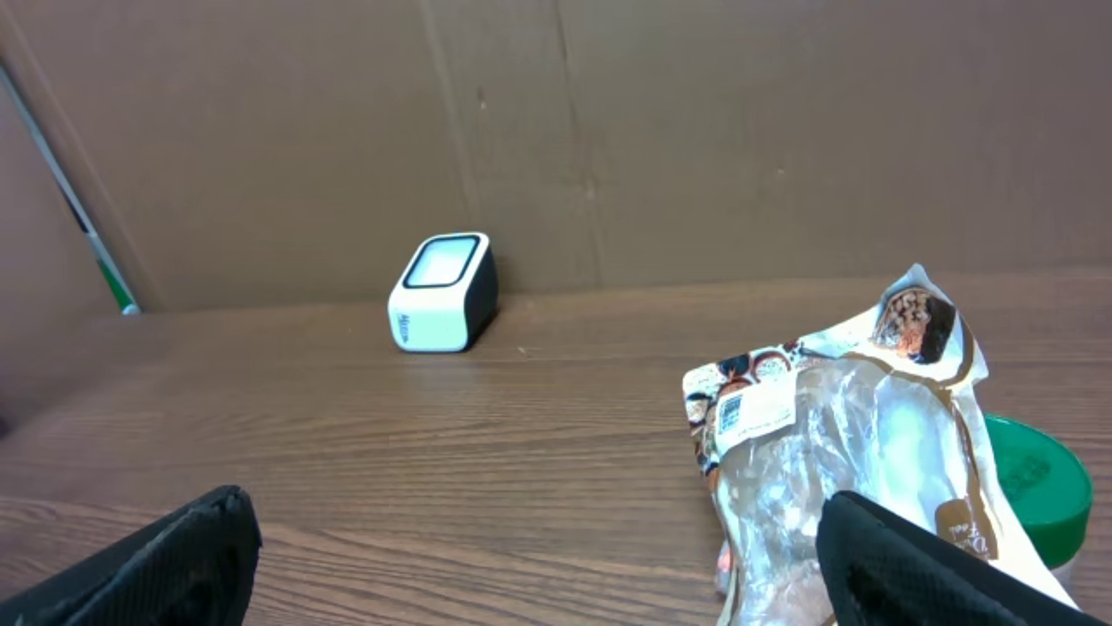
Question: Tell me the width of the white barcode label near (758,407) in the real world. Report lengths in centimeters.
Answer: 4.2 cm.

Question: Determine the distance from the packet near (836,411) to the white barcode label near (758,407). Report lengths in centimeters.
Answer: 3.7 cm.

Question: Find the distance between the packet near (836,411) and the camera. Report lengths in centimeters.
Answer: 23.7 cm.

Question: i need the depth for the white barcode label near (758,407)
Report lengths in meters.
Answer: 0.267 m.

